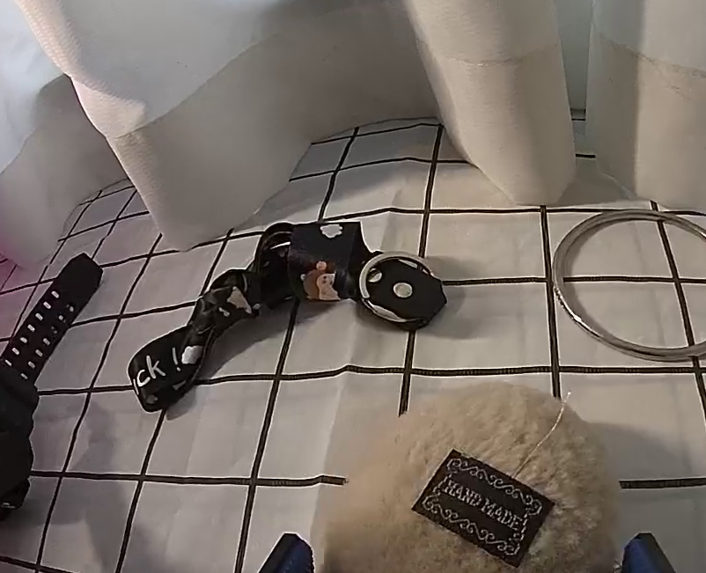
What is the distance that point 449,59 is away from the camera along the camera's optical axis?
183mm

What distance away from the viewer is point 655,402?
14.1 centimetres

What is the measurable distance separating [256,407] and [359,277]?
57 mm

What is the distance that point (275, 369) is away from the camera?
0.189m

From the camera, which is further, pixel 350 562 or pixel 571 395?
pixel 571 395

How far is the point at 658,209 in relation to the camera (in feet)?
0.644

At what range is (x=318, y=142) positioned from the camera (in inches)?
11.53

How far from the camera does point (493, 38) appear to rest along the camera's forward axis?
0.532 ft

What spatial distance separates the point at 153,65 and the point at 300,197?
96 millimetres

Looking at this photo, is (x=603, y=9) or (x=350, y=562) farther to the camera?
(x=603, y=9)

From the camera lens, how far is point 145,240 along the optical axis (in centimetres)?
27.8

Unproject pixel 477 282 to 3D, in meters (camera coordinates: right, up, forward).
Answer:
(0.044, 0.002, 0.192)

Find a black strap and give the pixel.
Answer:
(290, 294)

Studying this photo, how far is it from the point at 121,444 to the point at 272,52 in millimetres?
193

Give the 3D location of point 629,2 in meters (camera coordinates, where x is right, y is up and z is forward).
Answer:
(0.082, 0.101, 0.147)

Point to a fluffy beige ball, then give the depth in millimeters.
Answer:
(470,540), 92 millimeters

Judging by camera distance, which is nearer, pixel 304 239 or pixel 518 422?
pixel 518 422

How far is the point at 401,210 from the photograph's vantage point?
0.227m

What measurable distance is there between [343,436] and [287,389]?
0.097 ft

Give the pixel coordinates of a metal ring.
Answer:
(650,294)
